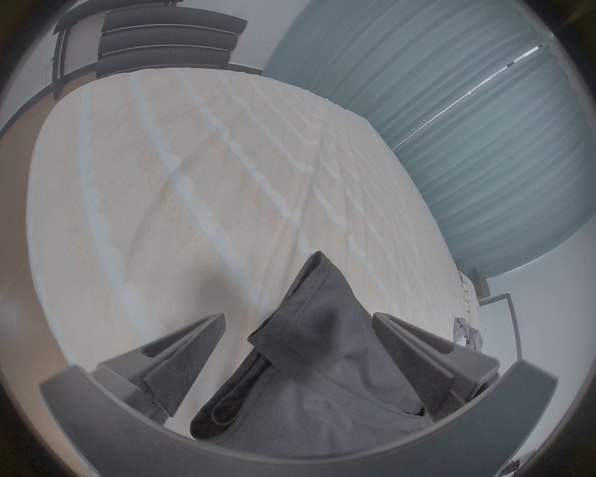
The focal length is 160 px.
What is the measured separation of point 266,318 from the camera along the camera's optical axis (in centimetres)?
11.6

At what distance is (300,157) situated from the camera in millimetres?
229

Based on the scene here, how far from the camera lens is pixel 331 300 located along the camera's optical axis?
0.481 ft

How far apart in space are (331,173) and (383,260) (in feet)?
0.56

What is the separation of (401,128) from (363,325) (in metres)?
1.55

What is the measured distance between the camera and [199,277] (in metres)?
0.10

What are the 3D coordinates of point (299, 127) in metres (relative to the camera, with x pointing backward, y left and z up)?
(-0.275, -0.006, 0.216)

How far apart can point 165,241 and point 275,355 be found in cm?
11.4

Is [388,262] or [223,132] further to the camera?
[388,262]

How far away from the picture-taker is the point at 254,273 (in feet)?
0.41

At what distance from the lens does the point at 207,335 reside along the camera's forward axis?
2.82 inches

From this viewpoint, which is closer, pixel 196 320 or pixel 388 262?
pixel 196 320

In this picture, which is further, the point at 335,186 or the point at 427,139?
the point at 427,139

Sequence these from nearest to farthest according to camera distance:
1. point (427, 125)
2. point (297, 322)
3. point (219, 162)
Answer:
1. point (297, 322)
2. point (219, 162)
3. point (427, 125)

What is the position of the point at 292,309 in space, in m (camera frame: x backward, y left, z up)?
(-0.125, 0.004, -0.058)

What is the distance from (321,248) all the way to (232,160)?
138 millimetres

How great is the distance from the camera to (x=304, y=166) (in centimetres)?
22.2

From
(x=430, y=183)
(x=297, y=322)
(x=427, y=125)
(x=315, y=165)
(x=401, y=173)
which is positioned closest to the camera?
(x=297, y=322)

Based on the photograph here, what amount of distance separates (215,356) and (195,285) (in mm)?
51

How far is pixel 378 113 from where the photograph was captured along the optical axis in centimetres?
106.0

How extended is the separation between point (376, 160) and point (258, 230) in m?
0.55

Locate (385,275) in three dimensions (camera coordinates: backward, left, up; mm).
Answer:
(-237, -144, -60)

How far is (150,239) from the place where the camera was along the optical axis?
0.09 metres
